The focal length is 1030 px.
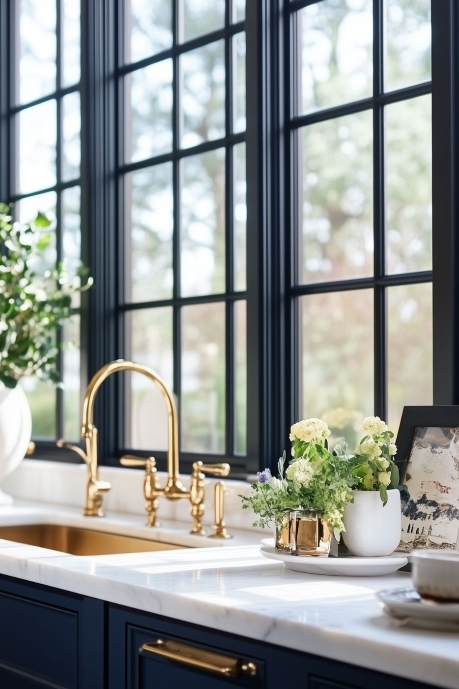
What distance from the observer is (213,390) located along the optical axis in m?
4.27

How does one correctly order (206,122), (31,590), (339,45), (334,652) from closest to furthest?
(334,652)
(31,590)
(206,122)
(339,45)

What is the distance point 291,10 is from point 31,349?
126 cm

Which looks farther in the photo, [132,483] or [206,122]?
[206,122]

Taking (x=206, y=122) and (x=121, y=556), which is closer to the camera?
(x=121, y=556)

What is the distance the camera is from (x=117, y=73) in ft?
10.5

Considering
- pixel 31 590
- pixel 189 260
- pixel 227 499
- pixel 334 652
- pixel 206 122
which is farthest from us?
pixel 206 122

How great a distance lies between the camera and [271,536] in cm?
232

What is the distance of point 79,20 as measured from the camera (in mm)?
3198

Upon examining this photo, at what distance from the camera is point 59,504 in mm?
3122

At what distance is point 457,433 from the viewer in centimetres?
185

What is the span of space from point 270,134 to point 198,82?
80.8 inches

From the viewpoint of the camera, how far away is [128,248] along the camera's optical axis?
321 centimetres

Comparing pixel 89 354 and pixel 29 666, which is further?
pixel 89 354

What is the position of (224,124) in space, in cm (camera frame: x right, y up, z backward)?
(-1, 59, -276)

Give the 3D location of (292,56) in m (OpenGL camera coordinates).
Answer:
(0.16, 0.72, -2.56)

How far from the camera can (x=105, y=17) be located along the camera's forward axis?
10.4ft

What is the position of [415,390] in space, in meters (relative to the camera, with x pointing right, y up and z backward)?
(1.54, -0.38, -8.55)

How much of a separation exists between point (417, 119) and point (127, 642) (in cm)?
751

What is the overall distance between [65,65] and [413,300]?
548 centimetres

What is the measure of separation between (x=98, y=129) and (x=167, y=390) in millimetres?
1066

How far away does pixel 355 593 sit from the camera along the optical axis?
1563 mm

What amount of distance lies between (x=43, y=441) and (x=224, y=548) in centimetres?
150
